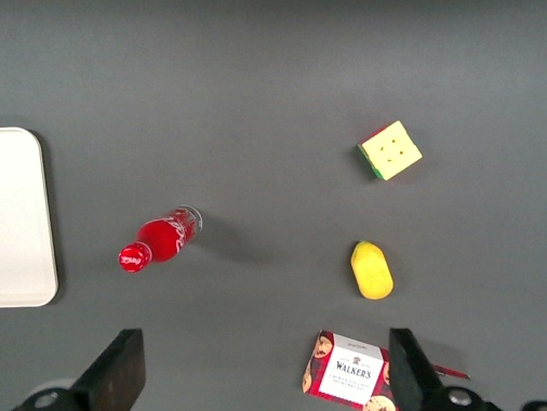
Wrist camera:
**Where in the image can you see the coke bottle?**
(160, 239)

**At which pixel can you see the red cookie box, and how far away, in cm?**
(354, 371), 59 centimetres

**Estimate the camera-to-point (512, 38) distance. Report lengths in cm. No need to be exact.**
It's roughly 55 centimetres from the lens.

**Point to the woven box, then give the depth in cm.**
I don't see a woven box.

